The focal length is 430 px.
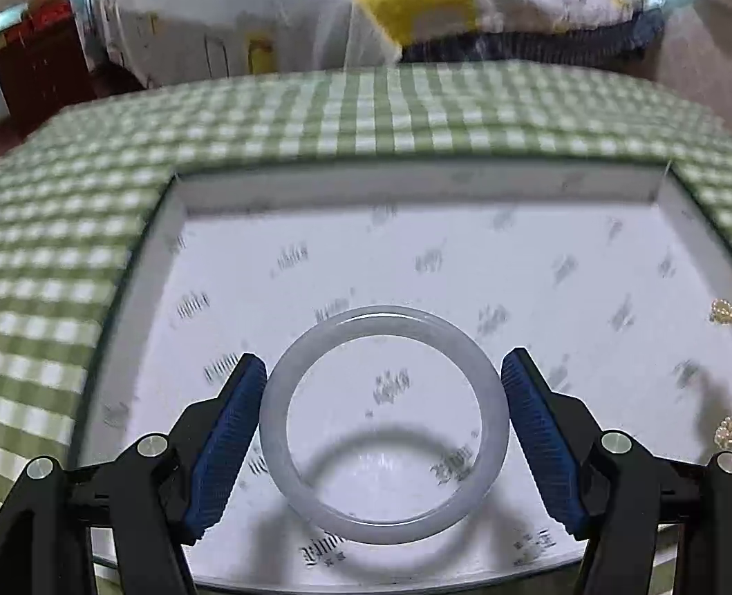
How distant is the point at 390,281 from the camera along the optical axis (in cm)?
21.6

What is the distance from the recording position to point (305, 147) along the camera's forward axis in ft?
0.99

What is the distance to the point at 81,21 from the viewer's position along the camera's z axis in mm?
1459

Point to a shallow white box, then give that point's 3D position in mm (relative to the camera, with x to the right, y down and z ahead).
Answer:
(213, 233), at (-92, -37, 242)

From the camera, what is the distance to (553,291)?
0.683ft

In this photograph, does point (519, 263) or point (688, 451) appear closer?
point (688, 451)

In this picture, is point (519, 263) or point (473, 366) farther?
point (519, 263)

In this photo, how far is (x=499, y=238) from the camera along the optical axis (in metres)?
0.23

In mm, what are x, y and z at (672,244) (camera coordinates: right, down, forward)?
(203, -30, 227)

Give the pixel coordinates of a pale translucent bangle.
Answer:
[310,502]

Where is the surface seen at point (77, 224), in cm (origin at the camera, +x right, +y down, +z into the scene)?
(-21.2, -4.7, 25.5)

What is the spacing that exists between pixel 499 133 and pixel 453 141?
0.129ft

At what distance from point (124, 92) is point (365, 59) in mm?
1716

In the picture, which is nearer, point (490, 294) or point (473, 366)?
point (473, 366)

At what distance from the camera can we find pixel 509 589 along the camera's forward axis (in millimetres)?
125

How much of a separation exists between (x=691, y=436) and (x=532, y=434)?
13.5cm

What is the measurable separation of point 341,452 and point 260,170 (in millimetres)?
161

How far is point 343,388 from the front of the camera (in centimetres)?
18.0

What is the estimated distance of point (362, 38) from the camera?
1.427 ft
